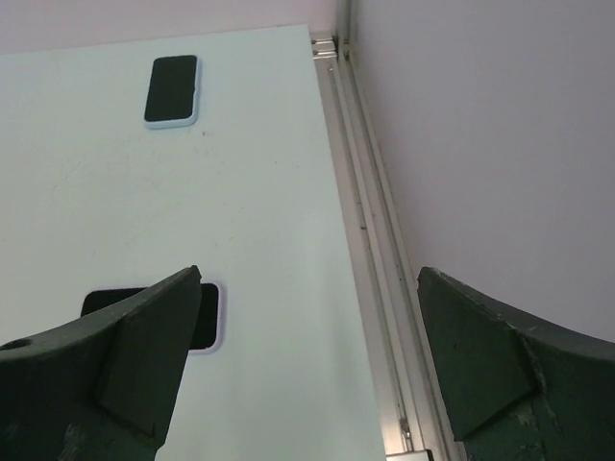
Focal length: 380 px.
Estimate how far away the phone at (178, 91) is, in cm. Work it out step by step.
Actual span ≈ 7.7 cm
Edge pixels: (148, 90), (198, 93)
Span in pixels = sqrt((198 - 148)^2 + (93 - 90)^2) = 50 px
Depth = focal length * actual span / span in pixels = 380 * 7.7 / 50 = 58.5 cm
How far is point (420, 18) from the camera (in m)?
0.355
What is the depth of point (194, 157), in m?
0.501
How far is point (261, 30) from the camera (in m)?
0.636
